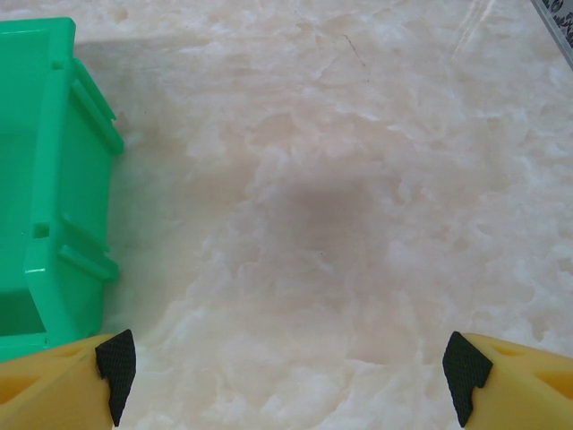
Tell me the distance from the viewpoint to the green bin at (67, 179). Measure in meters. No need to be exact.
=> 0.17 m
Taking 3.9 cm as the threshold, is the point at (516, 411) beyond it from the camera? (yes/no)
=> yes
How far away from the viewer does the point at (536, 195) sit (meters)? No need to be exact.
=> 0.24 m
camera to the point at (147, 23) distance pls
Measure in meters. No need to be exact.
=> 0.30 m
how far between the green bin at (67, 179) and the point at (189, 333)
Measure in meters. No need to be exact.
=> 0.10 m
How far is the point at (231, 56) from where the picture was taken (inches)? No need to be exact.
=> 11 in
